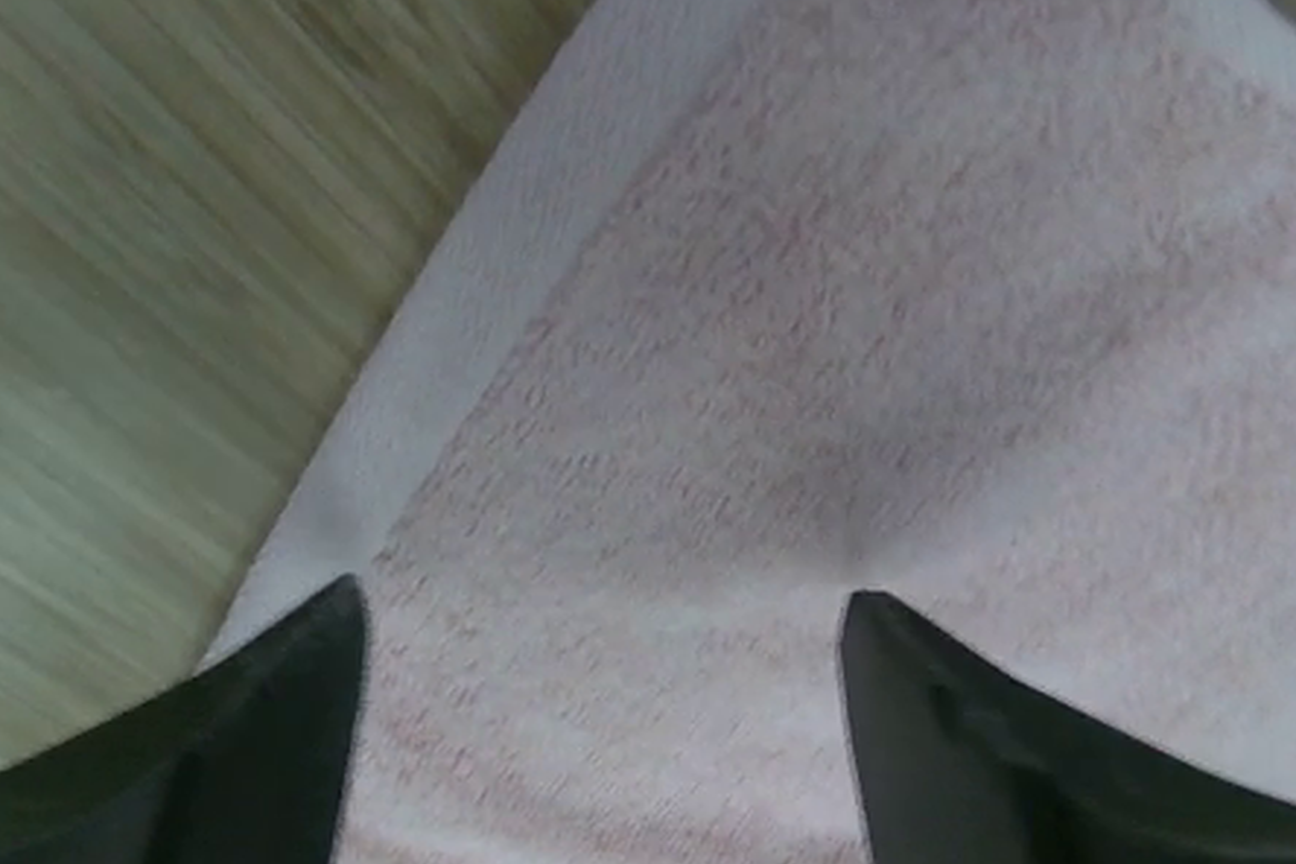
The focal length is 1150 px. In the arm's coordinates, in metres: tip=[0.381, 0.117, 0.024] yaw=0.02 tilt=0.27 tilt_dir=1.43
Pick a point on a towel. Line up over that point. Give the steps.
Towel: pixel (932, 246)
Going straight down, the gripper lands at: (609, 549)
Offset right in the picture ≈ 0.037 m
Offset up in the picture ≈ 0.045 m
Picture right, in the arm's axes = (cos(yaw), sin(yaw)) = (cos(0.02), sin(0.02)) = (1.000, 0.020)
Picture up, in the arm's axes = (-sin(yaw), cos(yaw)) = (-0.020, 1.000)
Move = offset right × picture right + offset up × picture up = 0.037 × (1.000, 0.020) + 0.045 × (-0.020, 1.000) = (0.036, 0.046) m
New position = tip + move = (0.381, 0.117) + (0.036, 0.046) = (0.417, 0.163) m
Distance to move = √(0.036² + 0.046²) = 0.058 m
Lined up to begin with (within 0.02 m)? 0.058 ≥ 0.02, so no
